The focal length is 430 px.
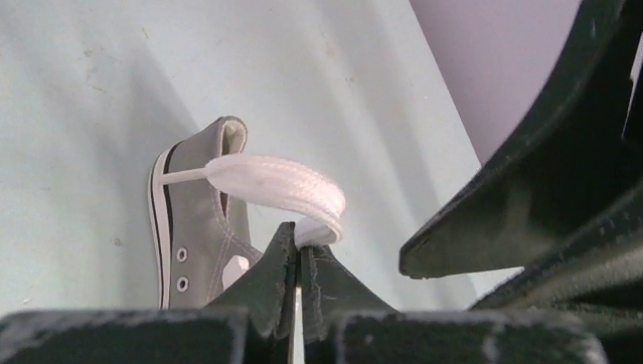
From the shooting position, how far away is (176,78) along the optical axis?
33.8 centimetres

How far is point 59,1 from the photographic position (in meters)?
0.289

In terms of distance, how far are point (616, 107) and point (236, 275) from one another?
19.7 centimetres

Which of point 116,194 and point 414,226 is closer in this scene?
point 116,194

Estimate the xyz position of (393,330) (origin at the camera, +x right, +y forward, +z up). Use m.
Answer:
(0.006, 0.033, -0.011)

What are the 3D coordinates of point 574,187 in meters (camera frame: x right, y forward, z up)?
(0.092, 0.160, -0.002)

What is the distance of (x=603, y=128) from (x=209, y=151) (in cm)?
20.1

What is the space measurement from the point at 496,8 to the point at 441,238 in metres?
0.629

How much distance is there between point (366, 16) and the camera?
57.6 centimetres

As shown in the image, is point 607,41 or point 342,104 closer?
point 607,41

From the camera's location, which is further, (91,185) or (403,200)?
(403,200)

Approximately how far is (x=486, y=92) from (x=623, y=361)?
25.71 inches

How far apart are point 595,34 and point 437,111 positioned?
0.503 m

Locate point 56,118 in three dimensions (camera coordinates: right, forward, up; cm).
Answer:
(-16.8, 26.6, 4.0)

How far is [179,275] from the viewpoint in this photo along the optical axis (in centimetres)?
25.1

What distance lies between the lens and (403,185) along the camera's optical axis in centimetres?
51.7

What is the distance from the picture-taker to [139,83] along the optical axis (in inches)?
12.37

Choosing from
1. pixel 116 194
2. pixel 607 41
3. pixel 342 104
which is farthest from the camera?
pixel 342 104

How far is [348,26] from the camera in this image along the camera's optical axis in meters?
0.537

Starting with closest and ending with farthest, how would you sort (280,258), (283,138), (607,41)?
(280,258) → (607,41) → (283,138)

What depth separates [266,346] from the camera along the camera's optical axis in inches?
1.73

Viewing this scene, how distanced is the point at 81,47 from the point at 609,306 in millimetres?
324

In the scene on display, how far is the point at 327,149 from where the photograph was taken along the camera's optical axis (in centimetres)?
44.1
